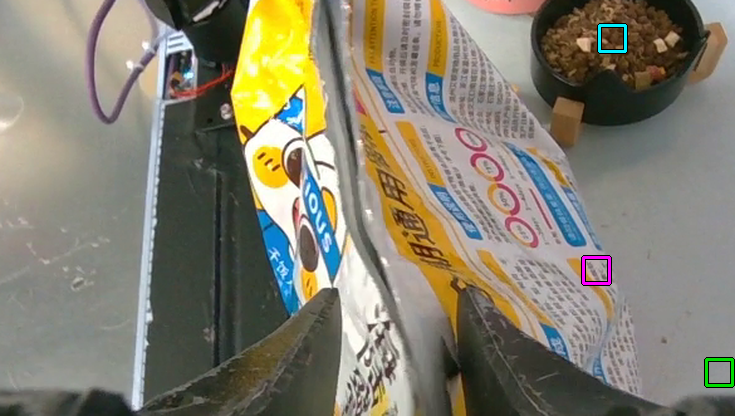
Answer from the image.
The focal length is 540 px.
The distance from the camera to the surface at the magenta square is 0.239 m.
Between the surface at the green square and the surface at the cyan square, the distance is 0.256 m.
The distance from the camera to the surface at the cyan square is 0.414 m.
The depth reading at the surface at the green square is 0.337 m.
